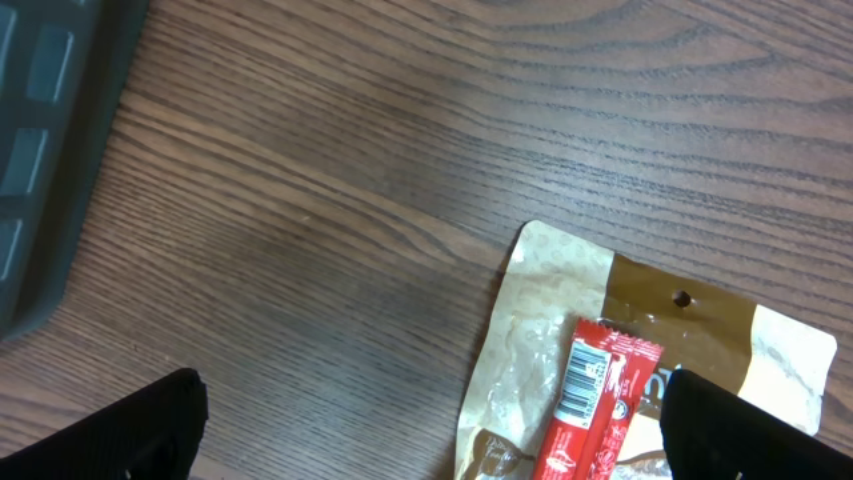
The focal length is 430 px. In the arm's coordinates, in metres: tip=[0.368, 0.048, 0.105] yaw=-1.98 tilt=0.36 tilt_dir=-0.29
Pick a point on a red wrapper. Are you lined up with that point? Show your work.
Red wrapper: pixel (611, 359)
Spot straight below the gripper: (437, 289)
Gap right in the image ≈ 0.070 m
Gap up in the image ≈ -0.020 m
Image right, in the arm's axes = (cos(yaw), sin(yaw)) = (cos(-1.98), sin(-1.98)) = (-0.398, -0.917)
Image up, in the arm's axes = (-sin(yaw), cos(yaw)) = (0.917, -0.398)
Move = gap right * image right + gap up * image up = 0.070 * (-0.398, -0.917) + (-0.020) * (0.917, -0.398) = (-0.046, -0.056) m
New position = tip + move = (0.368, 0.048) + (-0.046, -0.056) = (0.322, -0.008) m
Distance to move = sqrt((-0.046)^2 + (-0.056)^2) = 0.072 m
Lined up (within 0.02 m)? 0.072 >= 0.02, so no
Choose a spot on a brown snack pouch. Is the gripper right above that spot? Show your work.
Brown snack pouch: pixel (748, 347)
Spot straight below the gripper: (437, 289)
Gap right in the image ≈ 0.137 m
Gap up in the image ≈ -0.021 m
Image right, in the arm's axes = (cos(yaw), sin(yaw)) = (cos(-1.98), sin(-1.98)) = (-0.398, -0.917)
Image up, in the arm's axes = (-sin(yaw), cos(yaw)) = (0.917, -0.398)
Move = gap right * image right + gap up * image up = 0.137 * (-0.398, -0.917) + (-0.021) * (0.917, -0.398) = (-0.074, -0.117) m
New position = tip + move = (0.368, 0.048) + (-0.074, -0.117) = (0.294, -0.069) m
Distance to move = sqrt((-0.074)^2 + (-0.117)^2) = 0.138 m
Lined up (within 0.02 m)? 0.138 >= 0.02, so no
